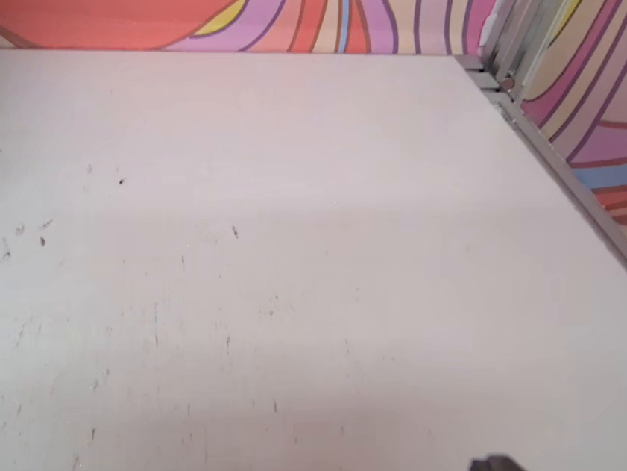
the point at 438,428 depth from viewpoint: 21.6 cm
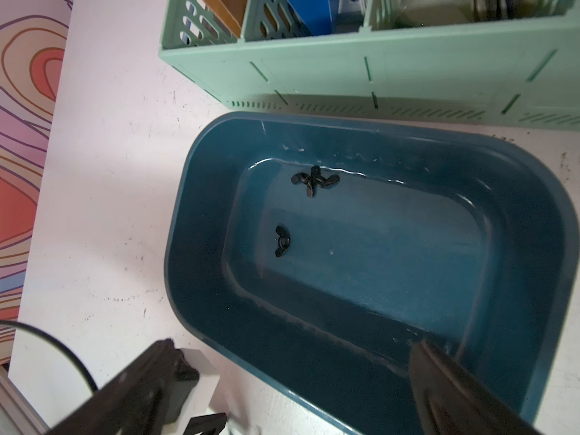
the point at 552,77 depth from viewpoint: 11.7 cm
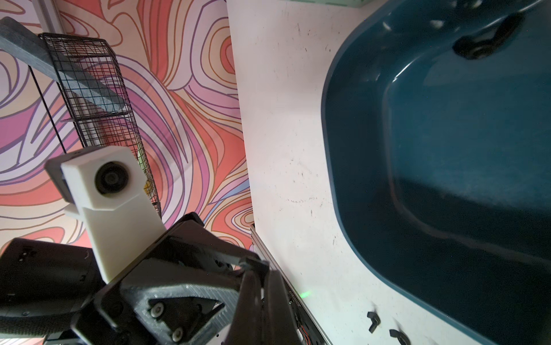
the point at 413,135 depth from viewpoint: 16.1 cm
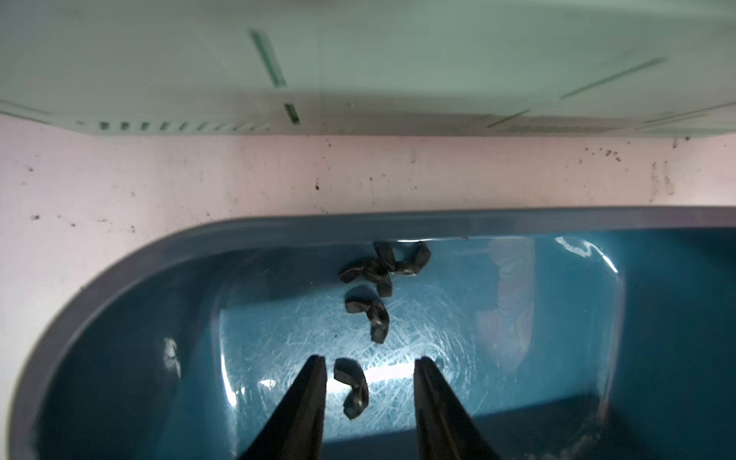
the point at 279,272 depth from viewpoint: 11.6 cm
